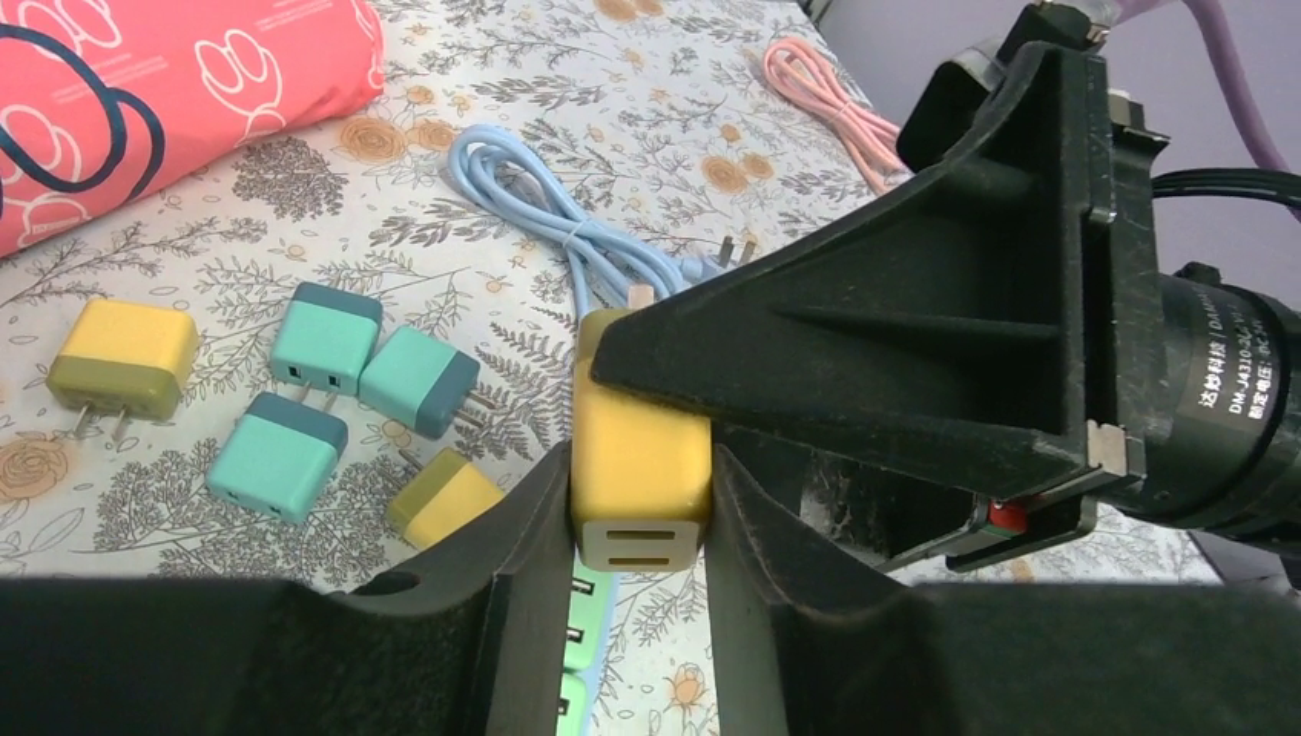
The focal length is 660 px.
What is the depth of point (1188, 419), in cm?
13.4
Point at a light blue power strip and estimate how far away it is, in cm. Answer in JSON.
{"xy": [576, 709], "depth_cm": 23.1}
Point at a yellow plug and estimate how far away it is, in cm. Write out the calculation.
Pixel: (643, 451)
Endpoints: (573, 440), (709, 440)
Size in the image = 709 − 573 = 136 px
Real size ≈ 2.5 cm
Distance = focal length × real size ÷ size in the image = 660 × 2.5 ÷ 136 = 12.1 cm
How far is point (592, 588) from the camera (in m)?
0.255
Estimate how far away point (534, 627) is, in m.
0.096
